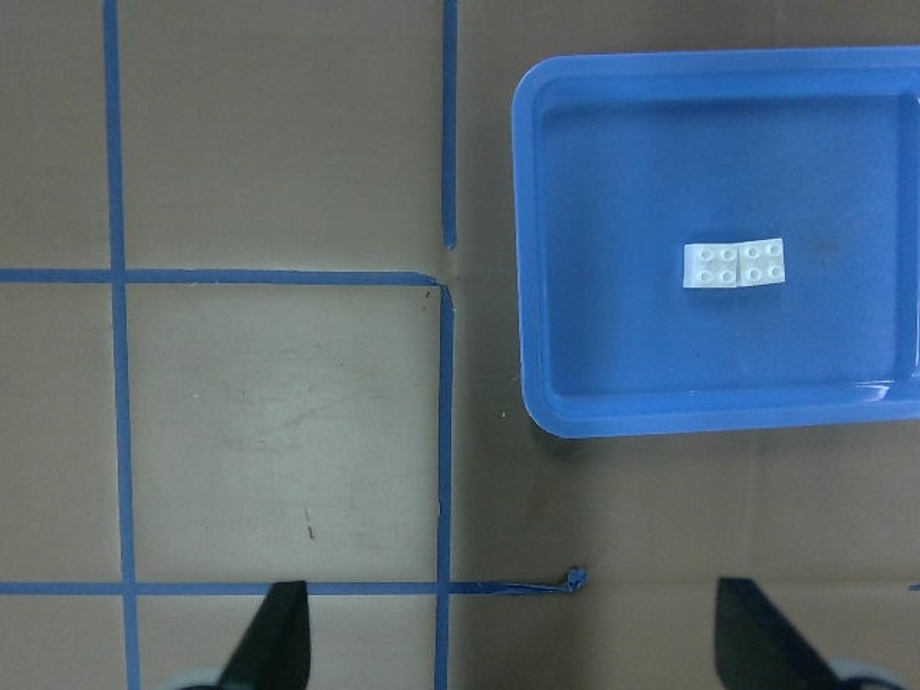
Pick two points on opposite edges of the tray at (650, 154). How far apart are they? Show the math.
Actual size ≈ 26.6 cm
Edge pixels: (714, 51), (727, 429)
Size in the image = √((727 − 714)² + (429 − 51)²) = 378 px
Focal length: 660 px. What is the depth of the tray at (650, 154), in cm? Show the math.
Distance from the camera = focal length × actual size / size in the image = 660 × 26.6 / 378 = 46.4 cm
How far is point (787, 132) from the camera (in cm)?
49.5
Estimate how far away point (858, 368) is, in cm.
51.4
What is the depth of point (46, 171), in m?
0.482
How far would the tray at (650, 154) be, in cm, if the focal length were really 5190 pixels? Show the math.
Distance from the camera = focal length × actual size / size in the image = 5190 × 26.6 / 378 = 365.2 cm
